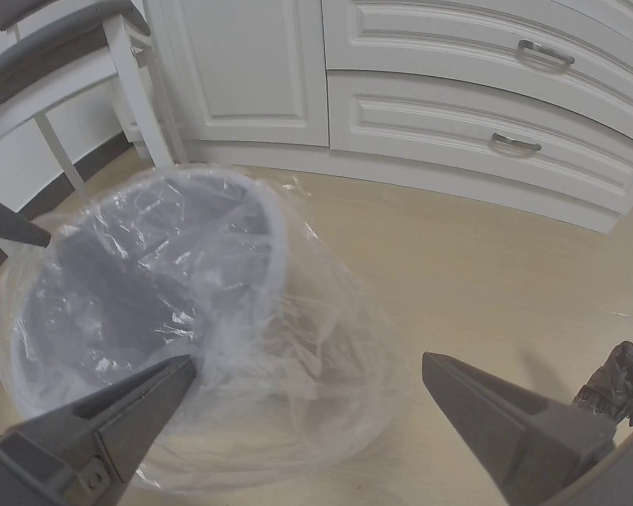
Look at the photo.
**I want to know how far the surface at (160,235) is from the camera. Use mm. No need to be exact.**
roughly 207 mm

**I'd like the distance from the camera to the surface at (90,262). Use mm. No need to be exact.**
roughly 173 mm

**Estimate the camera's range to the surface at (419,31). Use mm. No need to be exact.**
roughly 302 mm

